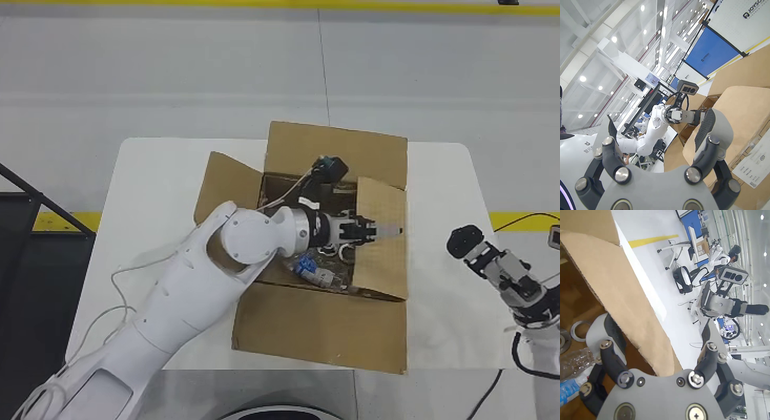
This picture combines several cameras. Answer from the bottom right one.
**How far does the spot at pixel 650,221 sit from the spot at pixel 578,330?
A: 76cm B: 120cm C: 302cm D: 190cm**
C

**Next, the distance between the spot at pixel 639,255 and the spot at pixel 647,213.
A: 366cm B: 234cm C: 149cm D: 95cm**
C

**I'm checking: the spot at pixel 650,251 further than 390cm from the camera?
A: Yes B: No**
B

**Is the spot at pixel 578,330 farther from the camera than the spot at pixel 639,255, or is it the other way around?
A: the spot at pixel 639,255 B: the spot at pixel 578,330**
A

